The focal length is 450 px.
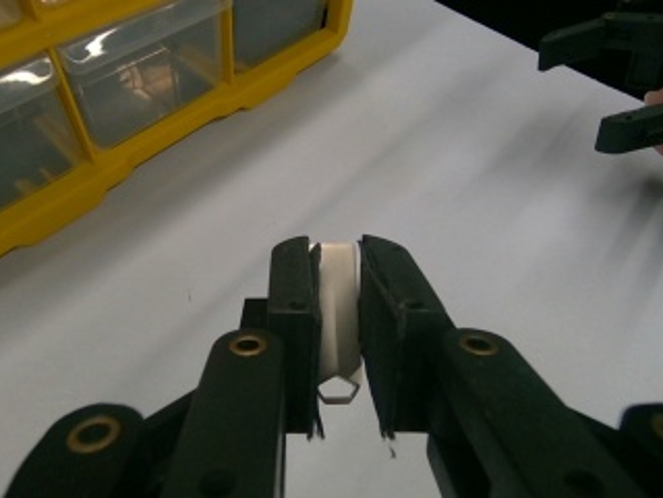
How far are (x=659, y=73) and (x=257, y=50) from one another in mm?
279

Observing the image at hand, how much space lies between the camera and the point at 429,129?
15.05 inches

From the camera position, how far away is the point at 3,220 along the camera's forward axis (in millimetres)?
240

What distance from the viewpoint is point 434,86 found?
41.5cm

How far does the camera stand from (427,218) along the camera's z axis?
32.8cm

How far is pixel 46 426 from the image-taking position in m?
0.210

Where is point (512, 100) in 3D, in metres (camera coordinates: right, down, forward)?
(0.162, -0.134, 0.421)

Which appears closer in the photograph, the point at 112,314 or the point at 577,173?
the point at 112,314

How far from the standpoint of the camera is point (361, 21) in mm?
458

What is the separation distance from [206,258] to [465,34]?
368 millimetres

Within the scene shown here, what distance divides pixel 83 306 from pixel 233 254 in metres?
0.093

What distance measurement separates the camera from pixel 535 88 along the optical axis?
43.7 centimetres

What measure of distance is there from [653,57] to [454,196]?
15.0 centimetres

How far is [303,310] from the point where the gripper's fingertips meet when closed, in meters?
0.037

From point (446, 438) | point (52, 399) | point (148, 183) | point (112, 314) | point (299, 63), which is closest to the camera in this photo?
point (446, 438)

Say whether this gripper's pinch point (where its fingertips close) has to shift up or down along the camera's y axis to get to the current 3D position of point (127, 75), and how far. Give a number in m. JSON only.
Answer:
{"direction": "up", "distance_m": 0.112}

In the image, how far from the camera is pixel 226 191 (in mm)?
311

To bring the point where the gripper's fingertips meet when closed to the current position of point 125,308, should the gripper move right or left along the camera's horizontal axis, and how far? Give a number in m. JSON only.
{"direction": "left", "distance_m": 0.118}

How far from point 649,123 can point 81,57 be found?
301 mm

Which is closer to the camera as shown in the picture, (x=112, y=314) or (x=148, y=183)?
(x=112, y=314)

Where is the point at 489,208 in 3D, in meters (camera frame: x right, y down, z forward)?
(0.115, -0.030, 0.343)

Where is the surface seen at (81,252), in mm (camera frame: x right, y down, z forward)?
(-155, 2, 265)

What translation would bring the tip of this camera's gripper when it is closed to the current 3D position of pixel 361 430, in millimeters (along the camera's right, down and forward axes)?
(17, 88, 124)

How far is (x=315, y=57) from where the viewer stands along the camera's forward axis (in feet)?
1.277

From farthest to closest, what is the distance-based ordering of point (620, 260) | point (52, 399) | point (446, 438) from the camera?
point (620, 260)
point (52, 399)
point (446, 438)

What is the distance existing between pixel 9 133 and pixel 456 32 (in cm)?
42.2

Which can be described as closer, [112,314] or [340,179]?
[112,314]
